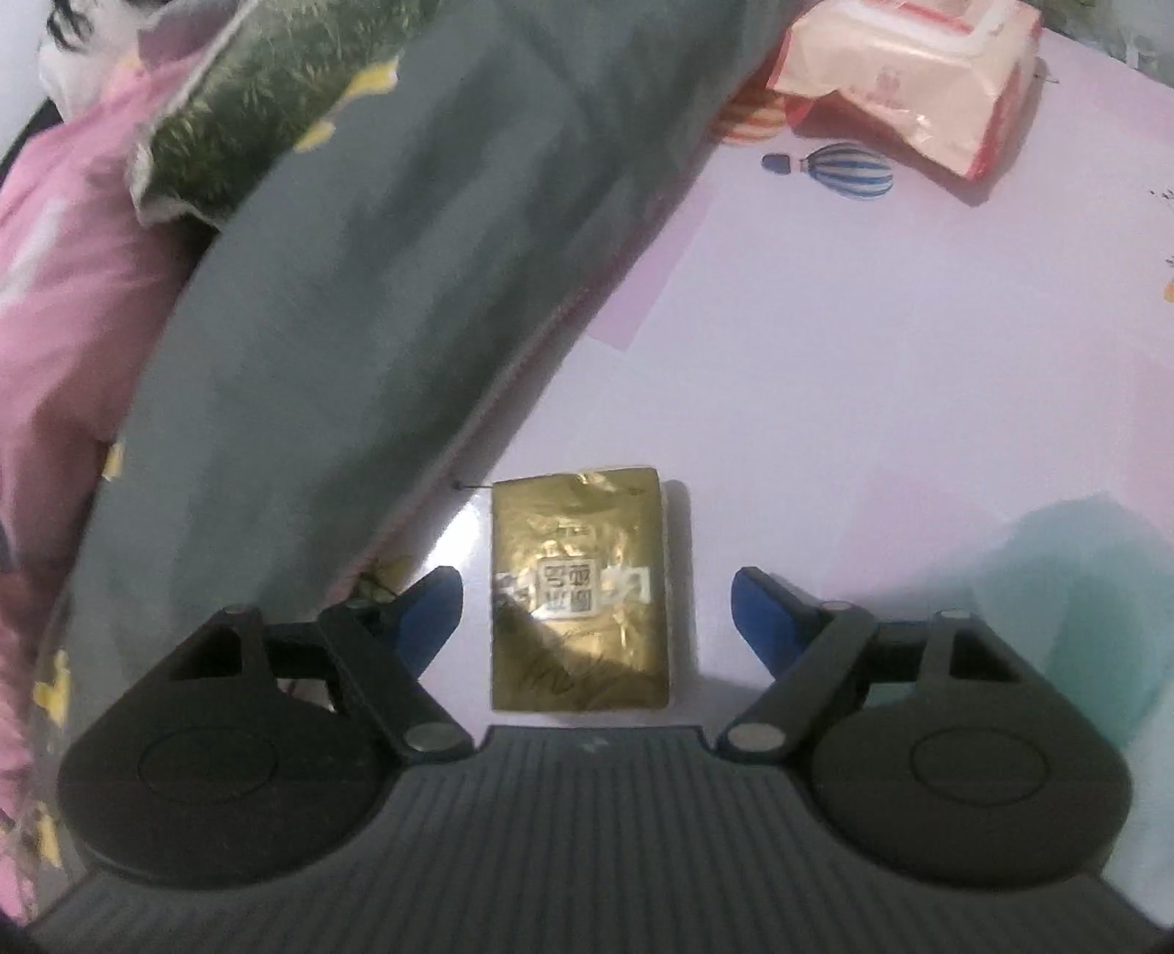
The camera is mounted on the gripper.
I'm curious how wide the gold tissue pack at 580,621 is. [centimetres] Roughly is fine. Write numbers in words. five centimetres
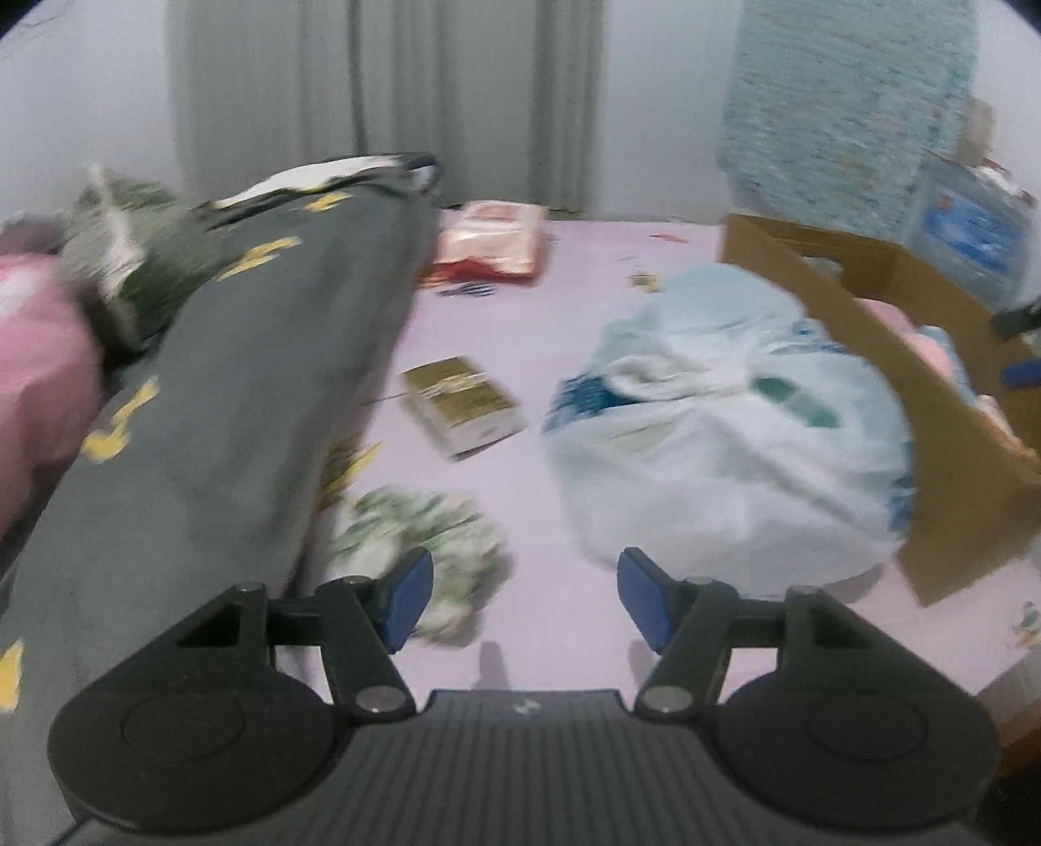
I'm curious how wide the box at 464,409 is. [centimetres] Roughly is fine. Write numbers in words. six centimetres
